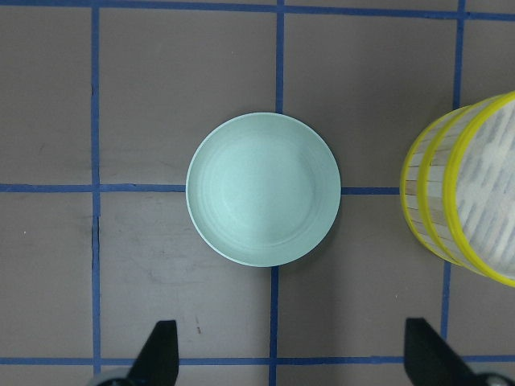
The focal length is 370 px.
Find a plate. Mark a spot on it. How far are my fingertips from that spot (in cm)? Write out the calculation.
Where the fingertips would meet: pixel (288, 327), depth ≈ 16.0 cm
Plate: pixel (263, 190), depth ≈ 50.3 cm
Ahead = object depth − fingertip depth = 50.3 − 16.0 = 34.3 cm
Right of the fingertips ≈ -0.9 cm
Down from the fingertips ≈ -6.0 cm
Straight-line distance = √(ahead² + right² + down²) = √(34.3² + (-0.9)² + (-6.0)²) = 34.8 cm
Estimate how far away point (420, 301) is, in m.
0.524
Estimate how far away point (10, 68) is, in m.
0.484
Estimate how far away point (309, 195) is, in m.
0.506
